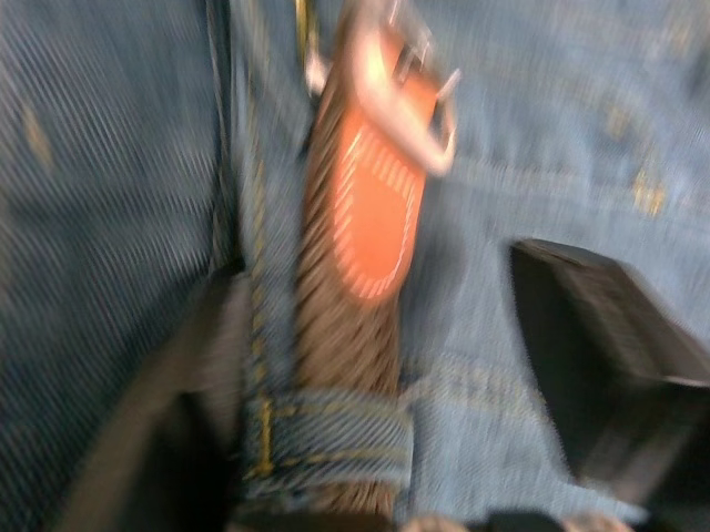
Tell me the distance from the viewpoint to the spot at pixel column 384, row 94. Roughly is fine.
9 centimetres

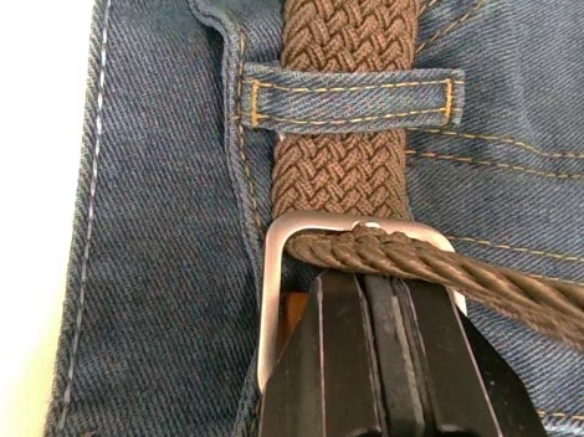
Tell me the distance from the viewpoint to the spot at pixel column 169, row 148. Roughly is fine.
11 centimetres

